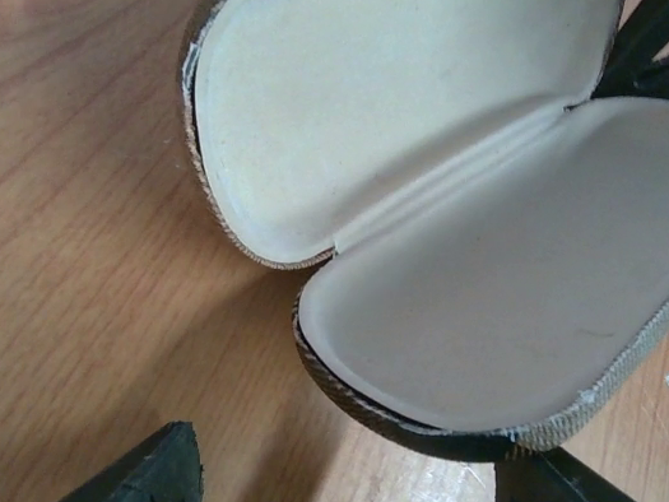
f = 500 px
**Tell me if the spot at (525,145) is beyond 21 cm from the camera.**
No.

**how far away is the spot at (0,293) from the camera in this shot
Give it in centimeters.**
9 cm.

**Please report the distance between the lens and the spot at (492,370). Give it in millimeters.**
Roughly 79 mm from the viewpoint.

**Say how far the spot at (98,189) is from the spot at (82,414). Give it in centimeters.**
That's roughly 5 cm.

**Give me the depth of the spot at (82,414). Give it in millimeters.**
It's about 91 mm away.

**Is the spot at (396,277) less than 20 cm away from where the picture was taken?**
Yes.

